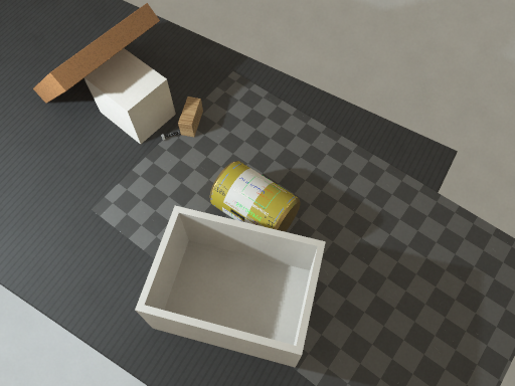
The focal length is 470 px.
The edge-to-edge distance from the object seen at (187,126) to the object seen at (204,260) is 172 millimetres.
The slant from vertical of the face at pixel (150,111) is 0°.
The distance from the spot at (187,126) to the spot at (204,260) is 218 millimetres.
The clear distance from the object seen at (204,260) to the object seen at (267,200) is 9 millimetres.
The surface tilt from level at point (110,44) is 44°.
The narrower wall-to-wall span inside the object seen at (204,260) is 119 millimetres.
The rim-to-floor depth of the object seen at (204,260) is 94 millimetres.
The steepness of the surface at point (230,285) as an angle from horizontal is 0°.
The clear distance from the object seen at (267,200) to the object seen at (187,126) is 105 millimetres.
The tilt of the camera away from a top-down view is 27°.
